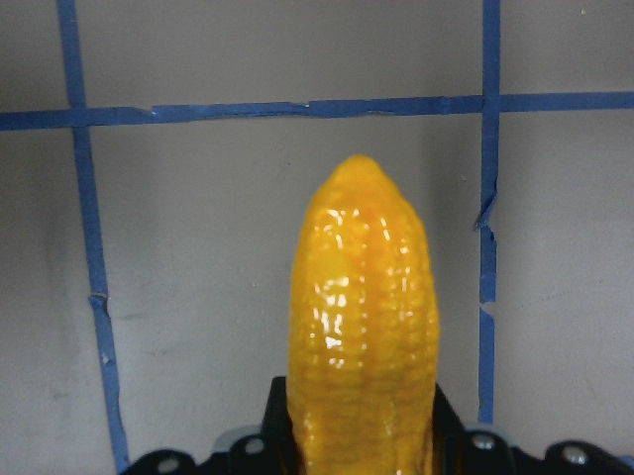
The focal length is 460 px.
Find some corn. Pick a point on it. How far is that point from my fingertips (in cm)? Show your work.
Where the fingertips would meet: at (353, 406), depth ≈ 16.0 cm
Corn: at (364, 314), depth ≈ 12.4 cm
Forward = object depth - fingertip depth = 12.4 - 16.0 = -3.6 cm
Right of the fingertips ≈ 0.0 cm
Down from the fingertips ≈ -3.8 cm
Distance = sqrt(forward^2 + right^2 + down^2) = sqrt((-3.6)^2 + 0.0^2 + (-3.8)^2) = 5.2 cm
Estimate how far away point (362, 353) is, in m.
0.12
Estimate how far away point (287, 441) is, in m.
0.12
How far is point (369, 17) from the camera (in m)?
0.25
